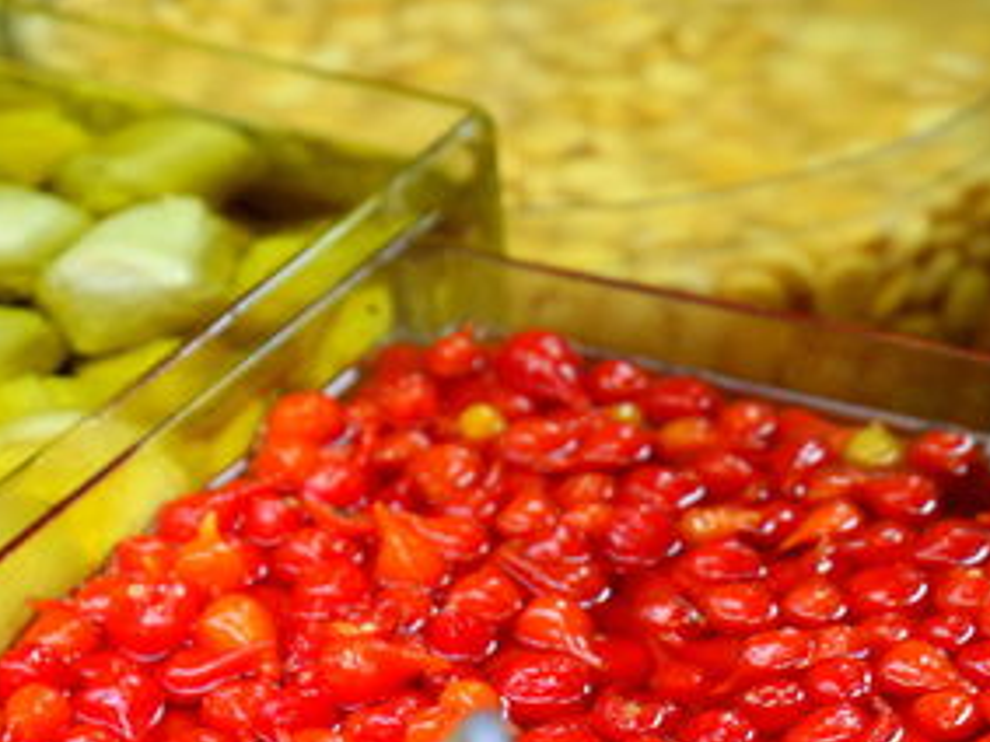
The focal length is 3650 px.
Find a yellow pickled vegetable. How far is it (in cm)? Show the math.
Pixel: (159, 162)
Edges: (54, 180), (257, 152)
Size in pixels = sqrt((257 - 54)^2 + (180 - 152)^2) = 205 px
True size ≈ 4.3 cm
Depth = focal length * true size / size in pixels = 3650 * 4.3 / 205 = 76.6 cm
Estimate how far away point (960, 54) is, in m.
0.876
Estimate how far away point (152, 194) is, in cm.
76.1
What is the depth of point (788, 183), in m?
0.806
